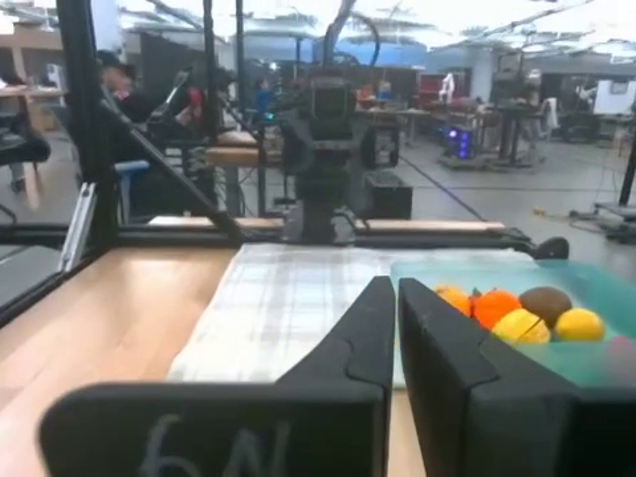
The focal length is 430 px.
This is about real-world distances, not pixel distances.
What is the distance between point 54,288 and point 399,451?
51.3 centimetres

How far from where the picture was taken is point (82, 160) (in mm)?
707

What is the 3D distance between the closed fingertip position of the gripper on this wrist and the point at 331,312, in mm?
429

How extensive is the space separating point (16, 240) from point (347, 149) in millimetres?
595

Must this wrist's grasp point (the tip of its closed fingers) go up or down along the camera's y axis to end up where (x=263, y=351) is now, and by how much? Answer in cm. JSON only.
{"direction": "down", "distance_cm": 9.9}

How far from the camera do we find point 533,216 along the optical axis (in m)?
3.942

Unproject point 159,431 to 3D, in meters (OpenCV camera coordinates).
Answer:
(-0.013, 0.016, 0.036)

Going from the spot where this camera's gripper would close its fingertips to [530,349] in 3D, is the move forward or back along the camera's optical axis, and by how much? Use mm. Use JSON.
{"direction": "forward", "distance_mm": 225}

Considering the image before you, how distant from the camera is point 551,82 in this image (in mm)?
4685

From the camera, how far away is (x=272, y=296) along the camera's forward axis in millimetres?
570

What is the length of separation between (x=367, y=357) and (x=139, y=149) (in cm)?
72.8

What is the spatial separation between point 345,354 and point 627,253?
13.086ft

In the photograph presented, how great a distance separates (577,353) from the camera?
13.22 inches

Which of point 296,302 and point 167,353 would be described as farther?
point 296,302

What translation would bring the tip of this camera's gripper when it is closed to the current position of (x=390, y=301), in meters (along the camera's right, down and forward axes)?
(-0.003, -0.004, -0.018)

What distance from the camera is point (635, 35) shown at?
4.118m

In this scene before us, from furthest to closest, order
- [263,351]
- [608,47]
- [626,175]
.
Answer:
[608,47]
[626,175]
[263,351]

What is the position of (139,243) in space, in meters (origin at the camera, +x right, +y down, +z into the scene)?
(-0.303, 0.008, 0.757)

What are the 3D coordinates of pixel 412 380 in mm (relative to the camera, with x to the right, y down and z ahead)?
(20, 31, 91)

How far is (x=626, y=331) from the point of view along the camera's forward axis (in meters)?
0.450

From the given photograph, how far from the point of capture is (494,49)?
470.0 cm

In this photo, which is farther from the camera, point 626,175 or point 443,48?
point 443,48

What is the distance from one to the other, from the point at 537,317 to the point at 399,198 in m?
2.240

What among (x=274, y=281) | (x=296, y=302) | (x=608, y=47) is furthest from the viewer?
(x=608, y=47)

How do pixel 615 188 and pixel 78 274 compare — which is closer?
pixel 78 274

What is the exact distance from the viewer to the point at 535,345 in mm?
334
